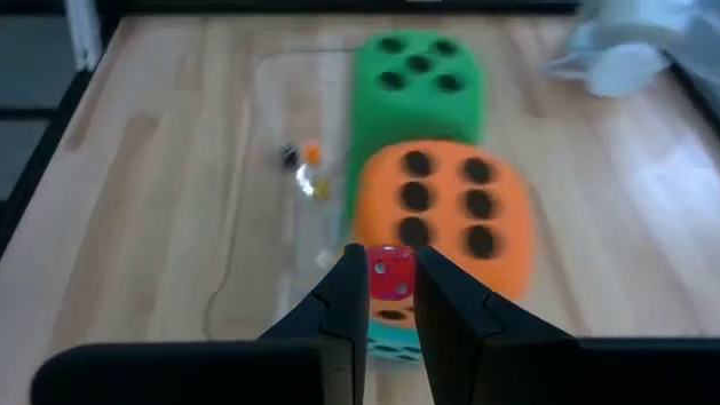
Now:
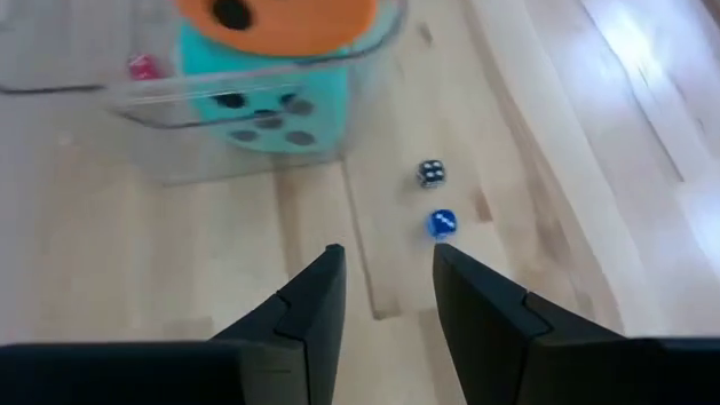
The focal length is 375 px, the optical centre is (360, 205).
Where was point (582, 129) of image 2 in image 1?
hidden
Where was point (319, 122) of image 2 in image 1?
hidden
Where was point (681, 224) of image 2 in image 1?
out of view
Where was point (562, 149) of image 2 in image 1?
hidden
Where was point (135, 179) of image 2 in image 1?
hidden
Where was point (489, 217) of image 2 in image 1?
out of view
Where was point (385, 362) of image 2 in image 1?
out of view
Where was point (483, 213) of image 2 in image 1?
out of view
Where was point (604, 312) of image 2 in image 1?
out of view
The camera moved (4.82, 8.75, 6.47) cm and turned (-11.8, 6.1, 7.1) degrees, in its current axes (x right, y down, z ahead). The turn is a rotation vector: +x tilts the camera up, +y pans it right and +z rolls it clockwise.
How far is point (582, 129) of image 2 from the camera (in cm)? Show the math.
Match in image 1: hidden, so can't triangulate
Estimated depth ≈ 26.5 cm
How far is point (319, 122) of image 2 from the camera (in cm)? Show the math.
Match in image 1: hidden, so can't triangulate
Estimated depth ≈ 21.0 cm
